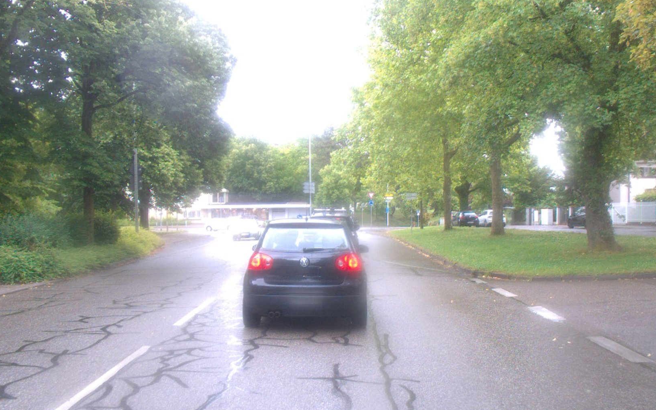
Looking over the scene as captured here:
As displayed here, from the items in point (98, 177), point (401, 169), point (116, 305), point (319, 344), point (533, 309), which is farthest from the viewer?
point (401, 169)

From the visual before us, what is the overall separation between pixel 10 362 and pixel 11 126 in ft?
49.5

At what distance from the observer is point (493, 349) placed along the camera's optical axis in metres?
7.65

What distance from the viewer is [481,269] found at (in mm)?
18101

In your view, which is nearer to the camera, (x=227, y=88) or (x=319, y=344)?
(x=319, y=344)

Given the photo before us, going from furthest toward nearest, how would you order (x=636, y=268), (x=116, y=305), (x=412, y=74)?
(x=412, y=74)
(x=636, y=268)
(x=116, y=305)

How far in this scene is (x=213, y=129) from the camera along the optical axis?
85.2ft

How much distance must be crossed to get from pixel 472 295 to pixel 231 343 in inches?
248

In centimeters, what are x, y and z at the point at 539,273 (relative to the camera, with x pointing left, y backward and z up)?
(-534, -1631, -166)

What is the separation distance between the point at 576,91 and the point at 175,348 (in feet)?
38.3

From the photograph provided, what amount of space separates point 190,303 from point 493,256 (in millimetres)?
12560

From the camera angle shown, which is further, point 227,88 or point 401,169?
point 401,169

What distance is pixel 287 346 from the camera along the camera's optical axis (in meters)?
7.85

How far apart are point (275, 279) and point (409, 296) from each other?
477 centimetres

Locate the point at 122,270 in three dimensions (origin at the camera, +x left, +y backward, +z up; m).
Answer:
(6.38, -20.35, -1.93)

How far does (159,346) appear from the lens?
763 cm

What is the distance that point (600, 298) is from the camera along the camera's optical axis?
11.7m

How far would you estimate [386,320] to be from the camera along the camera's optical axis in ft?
31.7

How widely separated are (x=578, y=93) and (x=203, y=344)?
11560mm

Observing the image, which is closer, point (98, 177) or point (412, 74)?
point (98, 177)

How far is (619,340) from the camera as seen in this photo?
8.10m

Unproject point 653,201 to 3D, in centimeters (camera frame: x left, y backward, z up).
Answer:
(-2297, -4552, 25)

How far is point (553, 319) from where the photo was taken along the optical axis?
32.1 ft
